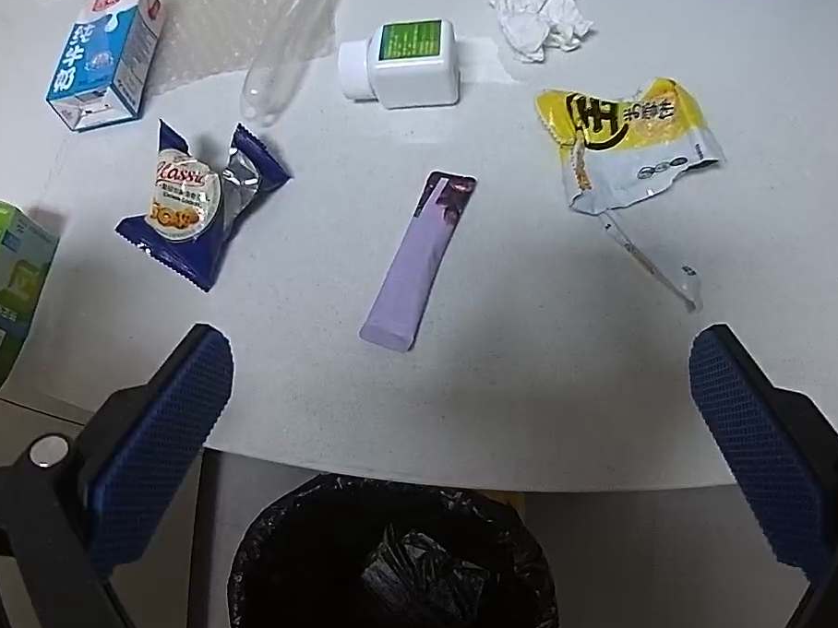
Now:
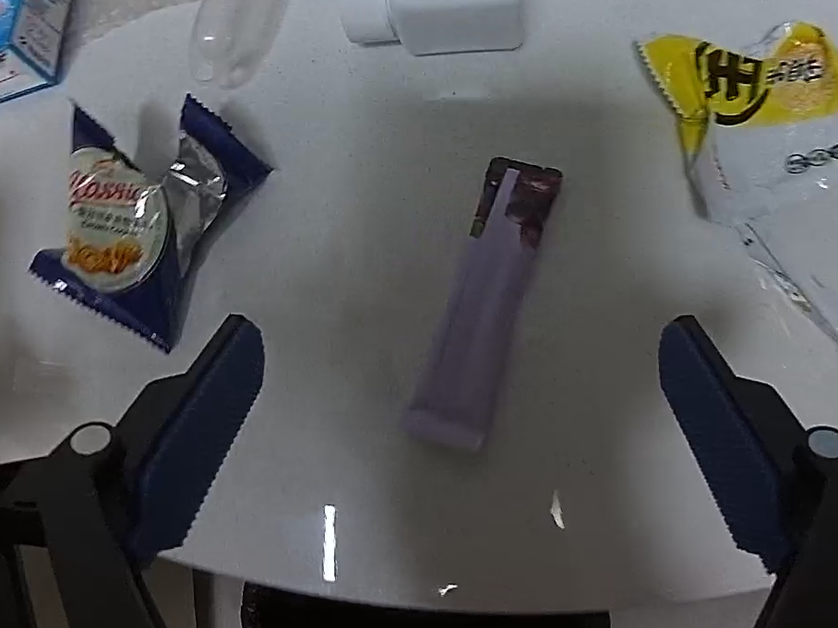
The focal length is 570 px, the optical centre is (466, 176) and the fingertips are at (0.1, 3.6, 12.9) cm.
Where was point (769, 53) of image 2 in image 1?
[634, 100]
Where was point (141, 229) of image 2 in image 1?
[202, 201]
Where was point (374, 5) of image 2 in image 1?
[360, 74]
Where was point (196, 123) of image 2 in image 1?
[243, 142]
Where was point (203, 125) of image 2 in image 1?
[248, 144]
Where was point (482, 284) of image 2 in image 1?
[417, 247]
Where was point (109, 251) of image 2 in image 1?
[179, 213]
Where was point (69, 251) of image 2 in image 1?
[150, 212]
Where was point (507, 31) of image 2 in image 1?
[444, 92]
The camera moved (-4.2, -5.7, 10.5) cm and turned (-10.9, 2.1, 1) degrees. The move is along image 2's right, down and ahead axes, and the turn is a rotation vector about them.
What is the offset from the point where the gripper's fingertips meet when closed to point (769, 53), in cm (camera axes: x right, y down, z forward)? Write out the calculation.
Match in image 1: (634, 100)
Lens distortion: too large to triangulate
Estimated depth ≈ 21.3 cm
Right of the camera ≈ 12.8 cm
Down from the camera ≈ -5.2 cm
From the fingertips = (right, down, depth) − fingertips = (12.8, -5.2, 21.3) − (0.1, 3.6, 12.9) = (12.7, -8.8, 8.4) cm
Between the fingers? no
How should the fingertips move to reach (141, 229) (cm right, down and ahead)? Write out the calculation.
Match in image 1: (202, 201)
Lens distortion: significant, but it mostly cancels in the depth
Corrected for the turn = (202, 201) rotated by (10.9, -2.1, -1) degrees = (173, 96)
Parallax in y = 96 − 229 = -133 px
Pixels from centre = 96 − 176 = -80 px
Depth = (focal length × move down − pixels from centre × move ahead) / parallax = (570 × (-5.7) − (-80) × 10.5) / (-133) = (-3249 − (-840)) / (-133) = -2409 / (-133) = 18.1 cm
Right of the camera ≈ -11.7 cm
Down from the camera ≈ 1.9 cm
From the fingertips = (right, down, depth) − fingertips = (-11.7, 1.9, 18.1) − (0.1, 3.6, 12.9) = (-11.8, -1.7, 5.2) cm
Between the fingers? no
